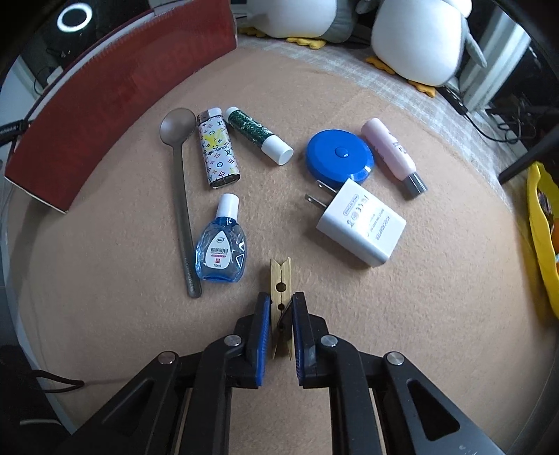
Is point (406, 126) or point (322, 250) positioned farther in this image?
point (406, 126)

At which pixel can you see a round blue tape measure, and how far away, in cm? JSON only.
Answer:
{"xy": [339, 156], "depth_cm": 14.1}

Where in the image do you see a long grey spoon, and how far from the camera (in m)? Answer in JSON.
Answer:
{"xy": [180, 182], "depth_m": 0.151}

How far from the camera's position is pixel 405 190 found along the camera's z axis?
0.15 m

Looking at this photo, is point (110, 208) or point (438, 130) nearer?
point (110, 208)

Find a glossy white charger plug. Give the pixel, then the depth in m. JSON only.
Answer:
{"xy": [360, 224], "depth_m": 0.118}

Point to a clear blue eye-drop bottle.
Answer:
(221, 250)

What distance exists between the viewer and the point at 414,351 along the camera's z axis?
0.12m

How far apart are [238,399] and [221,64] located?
345mm

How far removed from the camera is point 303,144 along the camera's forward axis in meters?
0.16

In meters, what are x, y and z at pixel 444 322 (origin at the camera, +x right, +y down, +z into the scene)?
(0.127, 0.062, 0.123)

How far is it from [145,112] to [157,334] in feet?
0.76

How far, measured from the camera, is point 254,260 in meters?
0.14

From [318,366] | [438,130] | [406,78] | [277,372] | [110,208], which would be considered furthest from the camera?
[406,78]

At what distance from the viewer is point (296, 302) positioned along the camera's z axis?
0.10m

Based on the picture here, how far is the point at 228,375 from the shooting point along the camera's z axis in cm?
6.1

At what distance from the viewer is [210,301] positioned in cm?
13.1

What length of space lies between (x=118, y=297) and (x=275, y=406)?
0.14 meters

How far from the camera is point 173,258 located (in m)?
0.14

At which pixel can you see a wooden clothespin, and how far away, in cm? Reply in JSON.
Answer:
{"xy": [280, 280], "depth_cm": 12.2}

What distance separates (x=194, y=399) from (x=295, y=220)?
11.9 centimetres

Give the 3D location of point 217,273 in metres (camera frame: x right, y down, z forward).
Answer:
(-0.036, 0.018, 0.120)

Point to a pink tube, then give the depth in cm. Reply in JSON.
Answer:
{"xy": [393, 158], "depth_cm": 14.0}
